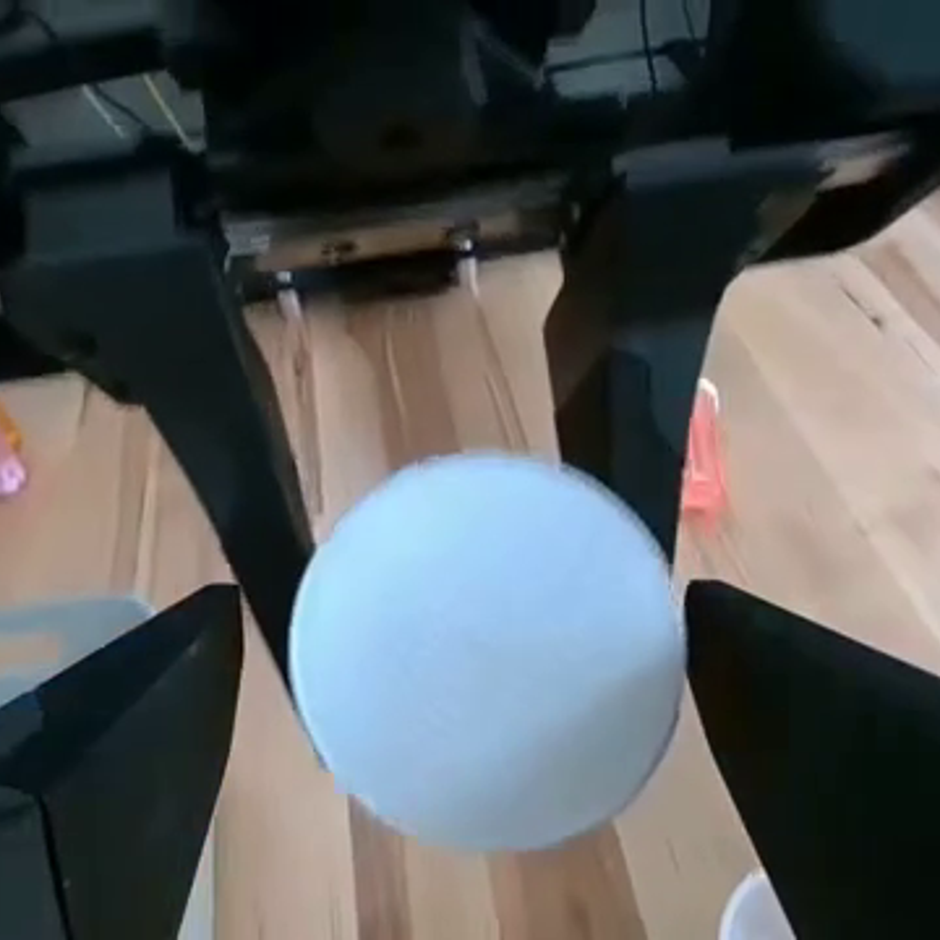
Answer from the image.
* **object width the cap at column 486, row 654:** 4.5 cm
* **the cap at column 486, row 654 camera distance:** 9.6 cm
